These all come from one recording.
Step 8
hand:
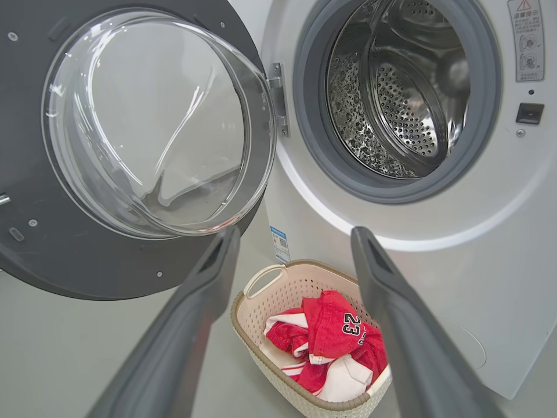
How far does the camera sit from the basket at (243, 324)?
~534mm.
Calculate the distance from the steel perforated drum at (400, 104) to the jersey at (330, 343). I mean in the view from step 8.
~637mm.
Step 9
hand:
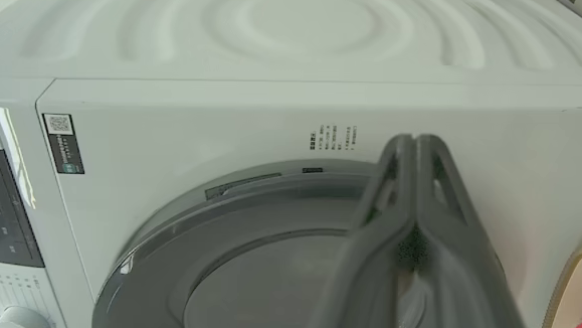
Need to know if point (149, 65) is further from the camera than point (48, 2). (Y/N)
N.
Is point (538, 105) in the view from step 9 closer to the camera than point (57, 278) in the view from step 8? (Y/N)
N.
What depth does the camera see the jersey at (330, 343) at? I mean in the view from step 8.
~483mm.
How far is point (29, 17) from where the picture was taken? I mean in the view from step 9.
~609mm.
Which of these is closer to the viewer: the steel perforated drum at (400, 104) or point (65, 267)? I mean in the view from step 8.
Point (65, 267).
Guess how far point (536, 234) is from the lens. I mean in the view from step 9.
~572mm.
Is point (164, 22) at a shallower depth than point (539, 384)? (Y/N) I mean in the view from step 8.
Y.
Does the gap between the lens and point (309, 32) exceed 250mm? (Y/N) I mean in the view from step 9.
Y.
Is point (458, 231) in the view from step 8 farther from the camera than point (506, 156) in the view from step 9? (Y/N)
N.
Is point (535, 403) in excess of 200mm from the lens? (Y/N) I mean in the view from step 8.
Y.
